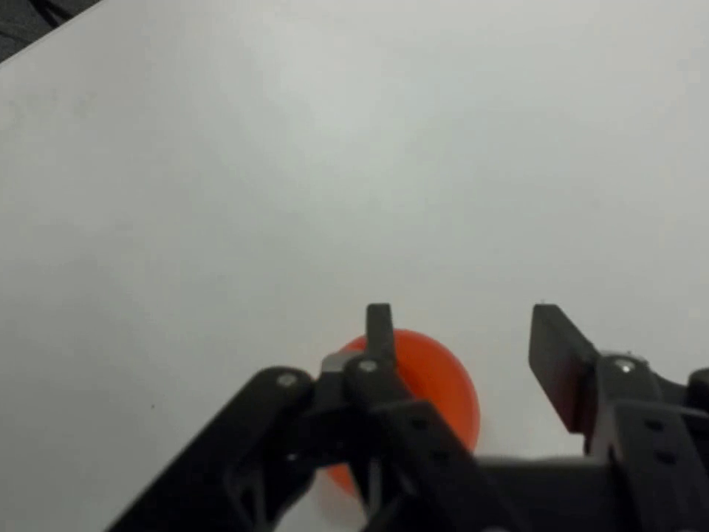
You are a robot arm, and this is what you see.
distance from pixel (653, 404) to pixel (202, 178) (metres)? Roughly 0.189 meters in a straight line.
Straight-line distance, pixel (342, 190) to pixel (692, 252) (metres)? Just about 0.165 meters.
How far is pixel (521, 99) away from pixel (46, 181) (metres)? I'd say 0.212 meters.
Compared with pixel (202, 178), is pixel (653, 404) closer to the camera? yes
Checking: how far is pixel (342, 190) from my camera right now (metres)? 0.238 meters or so.
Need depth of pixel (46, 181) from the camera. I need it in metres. Maybe 0.226 meters.
